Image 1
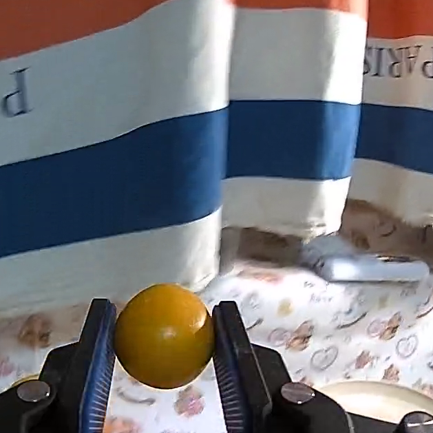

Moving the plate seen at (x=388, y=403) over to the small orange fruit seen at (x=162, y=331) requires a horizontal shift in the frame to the left.
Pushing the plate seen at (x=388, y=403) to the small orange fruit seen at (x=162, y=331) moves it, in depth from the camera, closer
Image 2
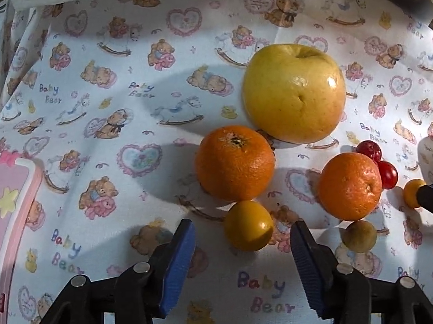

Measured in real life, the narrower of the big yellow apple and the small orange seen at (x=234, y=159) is the small orange.
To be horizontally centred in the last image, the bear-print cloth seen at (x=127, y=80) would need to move right.
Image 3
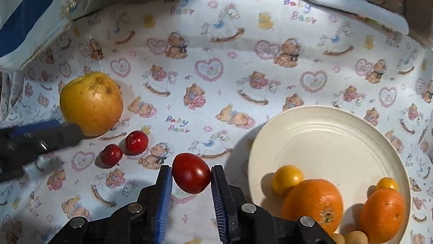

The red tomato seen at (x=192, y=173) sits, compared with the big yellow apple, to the right in the photo.
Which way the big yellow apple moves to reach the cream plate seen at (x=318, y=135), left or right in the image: right.
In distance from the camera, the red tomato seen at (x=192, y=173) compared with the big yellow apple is closer.
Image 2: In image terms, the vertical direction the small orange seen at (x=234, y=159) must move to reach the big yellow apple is up.
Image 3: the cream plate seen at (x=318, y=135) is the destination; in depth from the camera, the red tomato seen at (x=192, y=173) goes farther
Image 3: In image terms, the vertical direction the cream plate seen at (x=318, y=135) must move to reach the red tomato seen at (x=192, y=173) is down.
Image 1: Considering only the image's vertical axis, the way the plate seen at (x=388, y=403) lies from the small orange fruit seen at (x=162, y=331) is down.
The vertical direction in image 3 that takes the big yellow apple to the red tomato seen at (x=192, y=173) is down.
